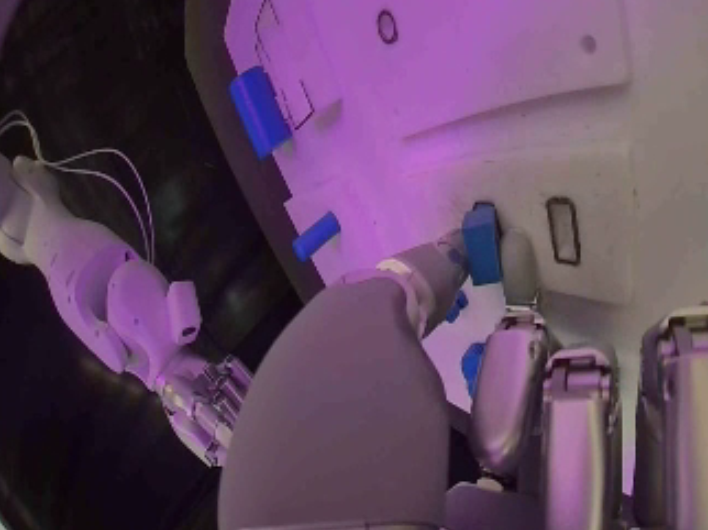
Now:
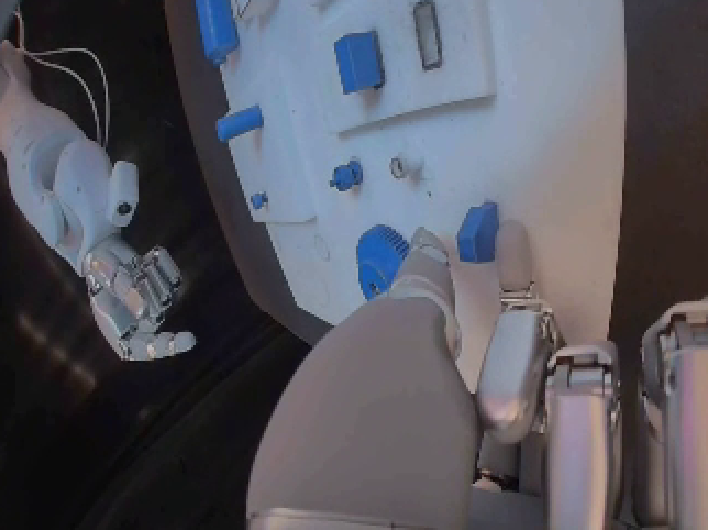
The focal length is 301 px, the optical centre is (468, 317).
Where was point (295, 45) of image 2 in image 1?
[373, 162]
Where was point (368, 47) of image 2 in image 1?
[486, 207]
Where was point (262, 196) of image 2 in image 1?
hidden
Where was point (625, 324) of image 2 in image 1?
out of view
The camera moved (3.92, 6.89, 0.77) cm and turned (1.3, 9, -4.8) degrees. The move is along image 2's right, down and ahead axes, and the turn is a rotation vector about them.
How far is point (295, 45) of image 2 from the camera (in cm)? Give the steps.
In image 1: (373, 162)
Lens distortion: too large to triangulate
Estimated depth ≈ 14.7 cm
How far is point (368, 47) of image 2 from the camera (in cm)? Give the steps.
In image 1: (486, 207)
Lens distortion: too large to triangulate
Estimated depth ≈ 11.7 cm
